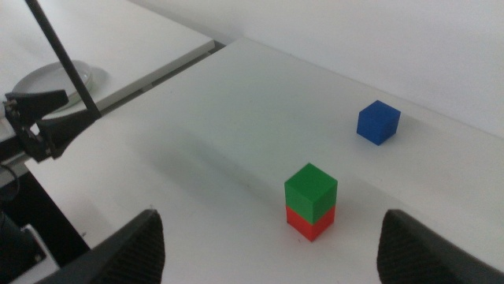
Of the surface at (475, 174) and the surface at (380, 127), the surface at (475, 174) is lower.
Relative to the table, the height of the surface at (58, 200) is zero centimetres.
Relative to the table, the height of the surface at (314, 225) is four centimetres.
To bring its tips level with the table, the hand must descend thirty-five centimetres.
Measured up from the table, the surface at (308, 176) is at ten centimetres.
